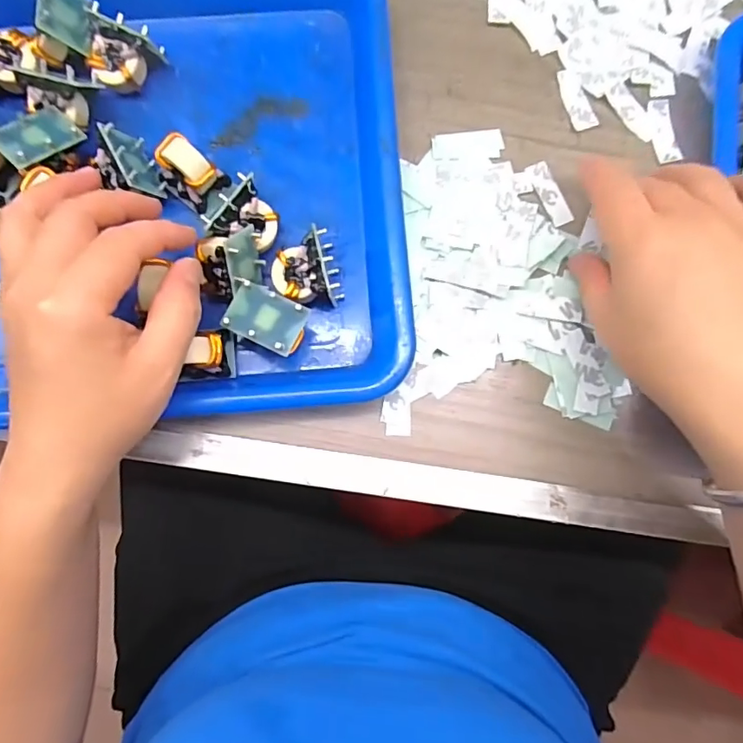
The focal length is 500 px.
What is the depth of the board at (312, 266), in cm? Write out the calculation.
Edge pixels: (312, 225), (311, 304)
Real size ≈ 4.2 cm
Apparent size = √((312 − 311)² + (304 − 225)²) = 79 px
Depth = focal length × real size ÷ apparent size = 500 × 4.2 ÷ 79 = 26.6 cm
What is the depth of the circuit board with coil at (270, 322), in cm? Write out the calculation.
Edge pixels: (230, 302), (304, 334)
Real size ≈ 4.1 cm
Apparent size = √((304 − 230)² + (334 − 302)²) = 81 px
Depth = focal length × real size ÷ apparent size = 500 × 4.1 ÷ 81 = 25.3 cm
